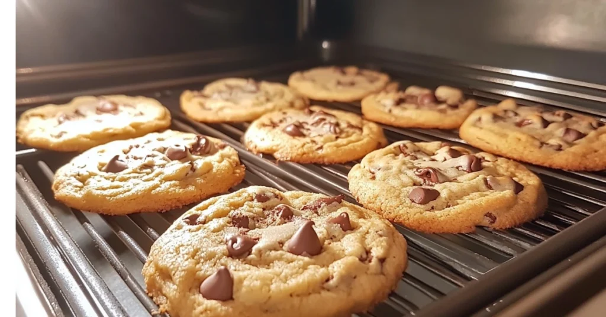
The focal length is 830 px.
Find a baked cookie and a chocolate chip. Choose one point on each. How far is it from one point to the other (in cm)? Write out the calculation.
Baked cookie: pixel (445, 188), depth ≈ 33.9 cm
Chocolate chip: pixel (323, 202), depth ≈ 31.8 cm
Offset in the image plane ≈ 5.1 cm
Depth offset = 33.9 − 31.8 = 2.1 cm
Straight-line distance = √(offset in the image plane² + depth offset²) = √(5.1² + 2.1²) = 5.5 cm
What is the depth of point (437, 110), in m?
0.436
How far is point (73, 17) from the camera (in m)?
0.447
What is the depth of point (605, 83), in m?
0.406
